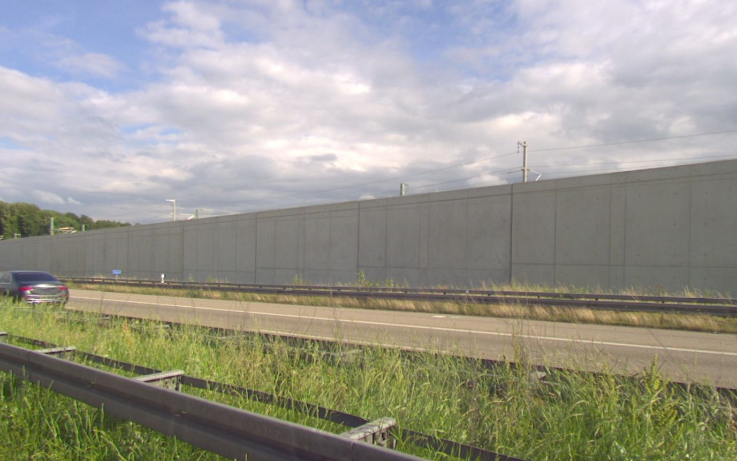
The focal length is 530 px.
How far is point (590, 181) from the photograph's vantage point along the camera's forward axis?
23.9 metres

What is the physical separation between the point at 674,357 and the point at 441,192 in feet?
64.7

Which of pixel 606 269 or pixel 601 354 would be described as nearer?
pixel 601 354

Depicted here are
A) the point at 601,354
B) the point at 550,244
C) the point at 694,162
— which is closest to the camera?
the point at 601,354

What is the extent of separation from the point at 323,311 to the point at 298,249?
1499 cm

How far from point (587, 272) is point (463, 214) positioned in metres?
6.88

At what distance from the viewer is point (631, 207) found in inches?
895

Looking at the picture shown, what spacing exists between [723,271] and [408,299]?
12128mm

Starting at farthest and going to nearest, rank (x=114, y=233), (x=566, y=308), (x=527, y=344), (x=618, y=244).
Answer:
(x=114, y=233) → (x=618, y=244) → (x=566, y=308) → (x=527, y=344)

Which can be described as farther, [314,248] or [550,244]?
[314,248]

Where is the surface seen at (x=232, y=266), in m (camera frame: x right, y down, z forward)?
(-10.43, 2.71, 40.75)

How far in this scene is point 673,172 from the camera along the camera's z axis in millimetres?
21823

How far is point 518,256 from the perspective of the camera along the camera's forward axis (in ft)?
84.8

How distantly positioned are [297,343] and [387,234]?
65.8 ft

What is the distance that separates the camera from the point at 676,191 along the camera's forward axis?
2166cm

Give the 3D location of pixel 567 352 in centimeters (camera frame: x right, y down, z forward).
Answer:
(388, 232, 1034)

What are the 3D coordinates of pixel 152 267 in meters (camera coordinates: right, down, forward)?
(-19.83, 3.35, 48.67)

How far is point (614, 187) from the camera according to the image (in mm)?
23219

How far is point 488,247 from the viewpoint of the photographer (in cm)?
2691

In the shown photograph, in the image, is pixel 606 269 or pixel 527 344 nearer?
pixel 527 344

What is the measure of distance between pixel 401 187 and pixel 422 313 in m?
52.7

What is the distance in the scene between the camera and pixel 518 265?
25775 millimetres

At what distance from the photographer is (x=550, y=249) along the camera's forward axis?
24877 mm
